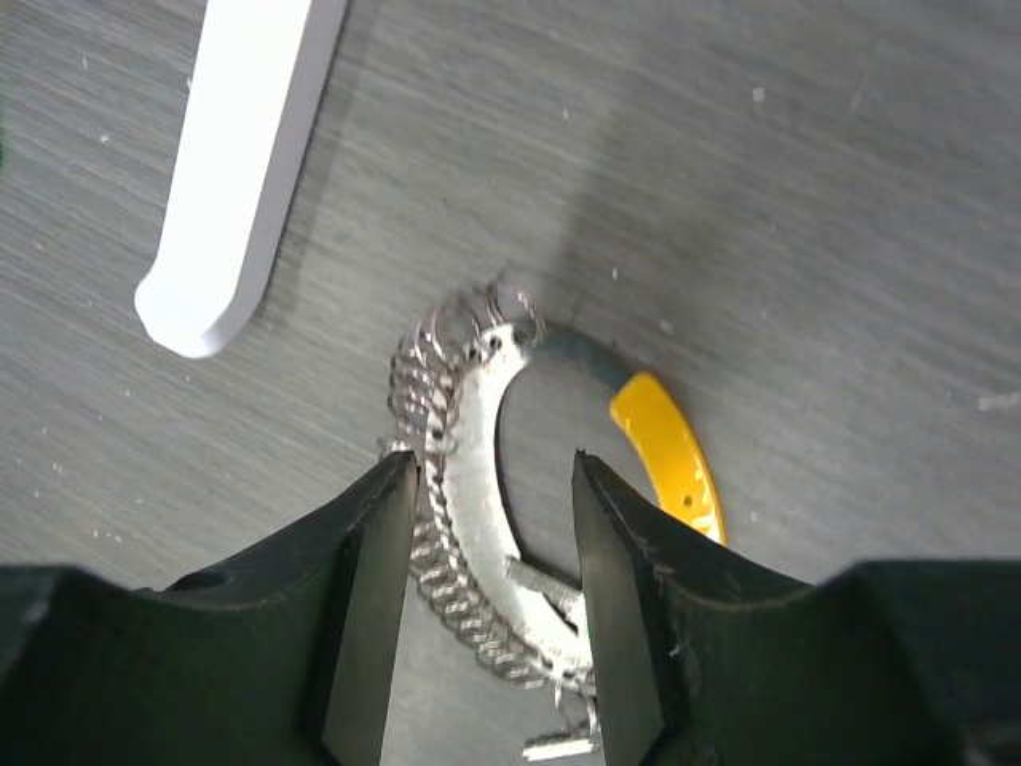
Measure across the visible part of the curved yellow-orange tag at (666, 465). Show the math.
Physical size ≈ 1.7 cm
Edge pixels: (649, 475), (698, 448)
Size in pixels = √((698 - 649)² + (475 - 448)²) = 56 px
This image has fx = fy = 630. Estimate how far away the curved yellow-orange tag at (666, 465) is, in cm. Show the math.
Distance from the camera = focal length × physical size / size in pixels = 630 × 1.7 / 56 = 19.1 cm
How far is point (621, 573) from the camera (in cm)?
8.6
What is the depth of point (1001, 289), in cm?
15.4
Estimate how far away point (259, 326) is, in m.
0.223
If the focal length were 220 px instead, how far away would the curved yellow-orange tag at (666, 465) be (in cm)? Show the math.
Distance from the camera = focal length × physical size / size in pixels = 220 × 1.7 / 56 = 6.7 cm
